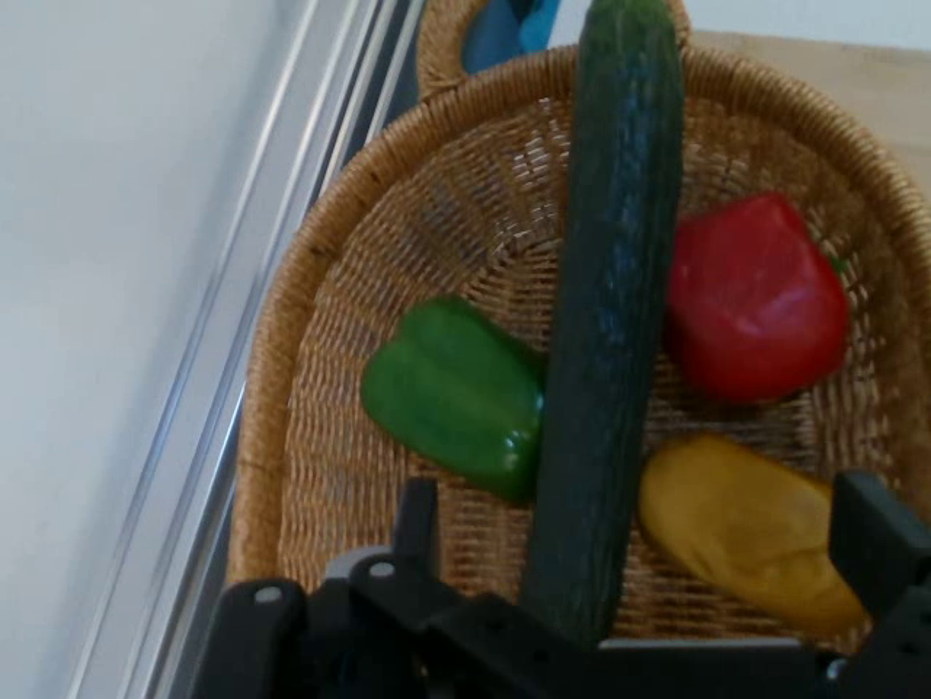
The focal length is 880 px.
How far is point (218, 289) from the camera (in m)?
0.51
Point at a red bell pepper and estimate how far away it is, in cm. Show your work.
Pixel: (758, 319)
Edges: (714, 211), (785, 395)
Apparent size = √((785 - 714)² + (395 - 211)²) = 197 px
Real size ≈ 7.0 cm
Distance = focal length · real size / apparent size = 880 · 7.0 / 197 = 31.3 cm
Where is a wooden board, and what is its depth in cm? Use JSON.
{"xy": [880, 86], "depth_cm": 39.6}
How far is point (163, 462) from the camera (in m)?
0.49
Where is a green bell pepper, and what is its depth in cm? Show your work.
Pixel: (454, 386)
Edges: (430, 457), (513, 338)
Apparent size = √((513 - 430)² + (457 - 338)²) = 145 px
Real size ≈ 5.7 cm
Distance = focal length · real size / apparent size = 880 · 5.7 / 145 = 34.6 cm
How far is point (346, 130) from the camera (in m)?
0.52
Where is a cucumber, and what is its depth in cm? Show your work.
Pixel: (629, 112)
Edges: (554, 315), (661, 327)
Apparent size = √((661 - 554)² + (327 - 315)²) = 108 px
Real size ≈ 3.5 cm
Distance = focal length · real size / apparent size = 880 · 3.5 / 108 = 28.5 cm
